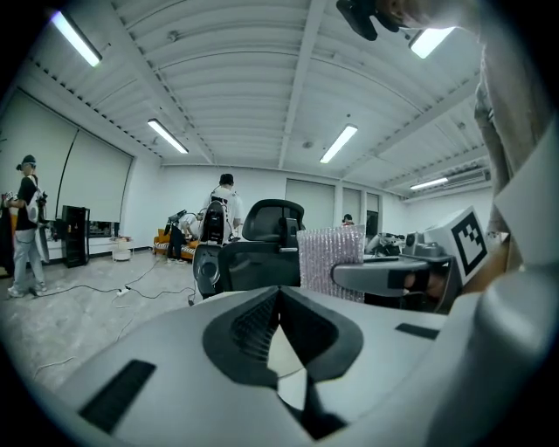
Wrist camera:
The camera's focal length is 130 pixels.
Going straight from the scrubber at 329,259 to the black office chair at 263,249 covers 0.38 metres.
From the lens, the black office chair at 263,249 is about 0.50 metres away.
Point 239,253 sits 0.47 metres from the camera.
Straight-line distance, point 365,136 to point 239,253: 2.93 metres.
Ranking point 163,202 and the scrubber at 329,259 by depth, the farther comes out as point 163,202.
The vector from point 213,151 to point 231,127 has a length of 1.23 metres.
